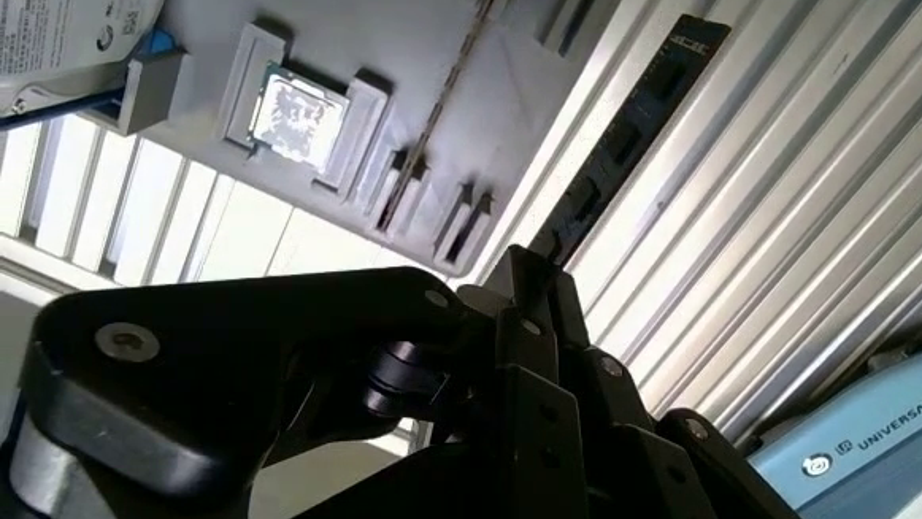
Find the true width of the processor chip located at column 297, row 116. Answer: roughly 3.6 centimetres
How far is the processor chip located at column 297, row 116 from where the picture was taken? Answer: roughly 27.6 centimetres
